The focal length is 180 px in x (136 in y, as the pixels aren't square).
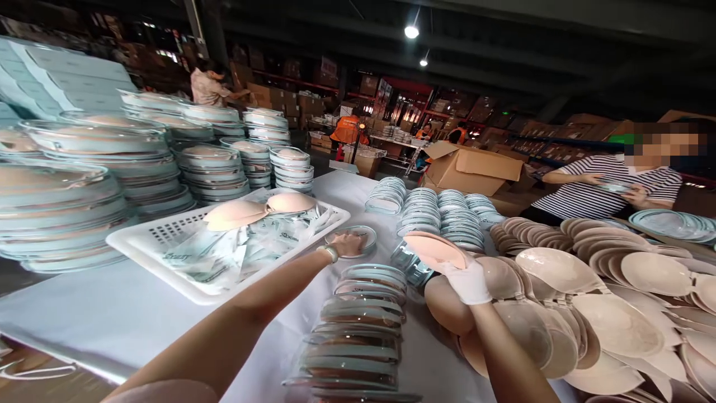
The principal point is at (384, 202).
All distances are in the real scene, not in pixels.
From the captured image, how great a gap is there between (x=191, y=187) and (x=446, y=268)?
2.717 ft

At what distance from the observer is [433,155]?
185.7 centimetres

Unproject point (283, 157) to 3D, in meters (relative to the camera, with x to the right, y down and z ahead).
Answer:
(-0.376, -0.225, 0.662)

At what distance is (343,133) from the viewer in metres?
3.109

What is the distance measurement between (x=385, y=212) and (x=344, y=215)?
287mm

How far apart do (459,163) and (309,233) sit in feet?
5.277

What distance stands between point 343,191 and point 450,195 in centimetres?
60.1

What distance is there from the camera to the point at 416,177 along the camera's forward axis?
3891 millimetres

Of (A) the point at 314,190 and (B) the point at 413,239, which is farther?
(A) the point at 314,190

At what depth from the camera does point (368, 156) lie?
8.420 ft

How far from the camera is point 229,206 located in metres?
0.478

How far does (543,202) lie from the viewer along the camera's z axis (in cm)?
126.7

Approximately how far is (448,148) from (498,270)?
167.0 cm

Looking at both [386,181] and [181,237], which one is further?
[386,181]

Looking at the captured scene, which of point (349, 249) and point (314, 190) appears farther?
point (314, 190)

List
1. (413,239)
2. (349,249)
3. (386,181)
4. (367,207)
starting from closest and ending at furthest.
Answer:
(413,239), (349,249), (367,207), (386,181)

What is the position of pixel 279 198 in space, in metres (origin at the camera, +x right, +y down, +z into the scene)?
(-0.324, -0.020, 0.549)

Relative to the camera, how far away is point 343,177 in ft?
3.862

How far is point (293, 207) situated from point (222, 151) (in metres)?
0.337

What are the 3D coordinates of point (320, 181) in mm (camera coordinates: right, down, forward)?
(-375, -168, 1039)

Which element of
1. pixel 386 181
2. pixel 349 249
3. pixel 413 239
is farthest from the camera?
pixel 386 181

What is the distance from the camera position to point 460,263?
1.060 feet

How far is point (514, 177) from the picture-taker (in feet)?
5.813
